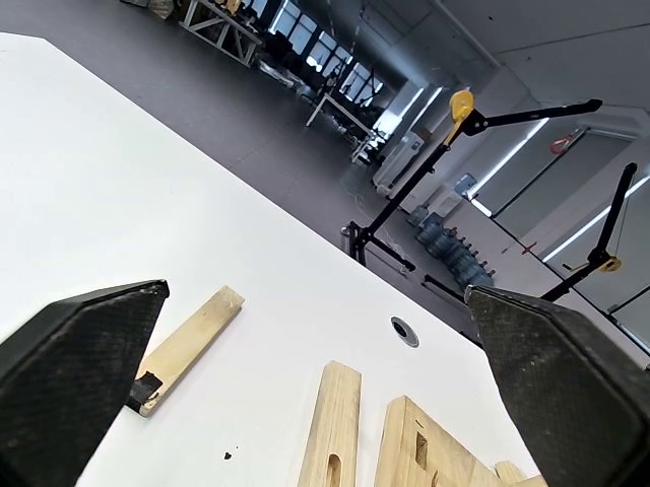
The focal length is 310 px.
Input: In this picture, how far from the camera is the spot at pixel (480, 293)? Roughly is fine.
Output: Around 91 mm
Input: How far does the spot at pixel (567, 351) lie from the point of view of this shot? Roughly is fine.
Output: Around 58 mm
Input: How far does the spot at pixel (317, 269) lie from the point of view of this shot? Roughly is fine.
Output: Around 462 mm
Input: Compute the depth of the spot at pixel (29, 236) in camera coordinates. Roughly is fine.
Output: Around 225 mm
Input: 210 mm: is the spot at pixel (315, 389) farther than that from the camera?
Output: Yep
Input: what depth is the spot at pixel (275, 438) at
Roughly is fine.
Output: Around 228 mm
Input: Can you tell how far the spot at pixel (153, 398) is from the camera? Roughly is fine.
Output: Around 187 mm
